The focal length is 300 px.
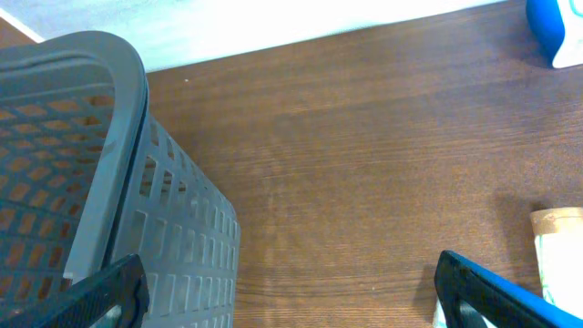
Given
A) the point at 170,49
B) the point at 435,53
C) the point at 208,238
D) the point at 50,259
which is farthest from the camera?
the point at 170,49

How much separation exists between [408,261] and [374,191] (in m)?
0.096

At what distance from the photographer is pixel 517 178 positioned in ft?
1.189

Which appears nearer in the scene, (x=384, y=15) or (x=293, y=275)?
(x=293, y=275)

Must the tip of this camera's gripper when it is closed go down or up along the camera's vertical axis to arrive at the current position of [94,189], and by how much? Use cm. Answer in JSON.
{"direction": "up", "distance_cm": 2.2}

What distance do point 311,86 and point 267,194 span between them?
19.6cm

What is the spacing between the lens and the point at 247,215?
1.410 ft

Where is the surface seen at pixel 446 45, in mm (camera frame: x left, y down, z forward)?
(-242, -188, 460)

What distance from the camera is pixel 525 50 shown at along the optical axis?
426 mm

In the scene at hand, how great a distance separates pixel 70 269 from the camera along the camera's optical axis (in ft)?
0.424

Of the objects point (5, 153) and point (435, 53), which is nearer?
point (5, 153)

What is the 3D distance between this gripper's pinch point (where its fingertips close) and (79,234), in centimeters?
10.5

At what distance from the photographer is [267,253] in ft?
1.313

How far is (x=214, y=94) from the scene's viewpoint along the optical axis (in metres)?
0.537

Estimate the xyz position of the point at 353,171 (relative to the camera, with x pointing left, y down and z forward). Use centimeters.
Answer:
(-8.6, 1.0, 41.7)

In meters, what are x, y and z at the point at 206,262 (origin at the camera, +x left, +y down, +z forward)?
(0.085, 0.096, 0.290)

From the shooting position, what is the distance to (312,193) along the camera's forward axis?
41.9 cm

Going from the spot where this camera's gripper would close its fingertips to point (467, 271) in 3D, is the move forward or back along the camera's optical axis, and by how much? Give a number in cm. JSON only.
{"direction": "back", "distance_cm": 1.8}

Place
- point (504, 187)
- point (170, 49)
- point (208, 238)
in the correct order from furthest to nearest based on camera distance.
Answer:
1. point (170, 49)
2. point (504, 187)
3. point (208, 238)

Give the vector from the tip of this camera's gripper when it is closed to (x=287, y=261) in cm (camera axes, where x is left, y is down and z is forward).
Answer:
(0.6, 9.3, 29.5)

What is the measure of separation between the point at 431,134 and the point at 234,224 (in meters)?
0.298

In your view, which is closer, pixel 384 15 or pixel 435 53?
pixel 435 53

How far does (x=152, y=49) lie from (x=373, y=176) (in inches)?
18.57

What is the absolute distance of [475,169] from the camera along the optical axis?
379 millimetres

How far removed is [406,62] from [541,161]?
0.749ft

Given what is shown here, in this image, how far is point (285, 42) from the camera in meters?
0.542

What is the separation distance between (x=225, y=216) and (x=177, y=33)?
36.3 centimetres
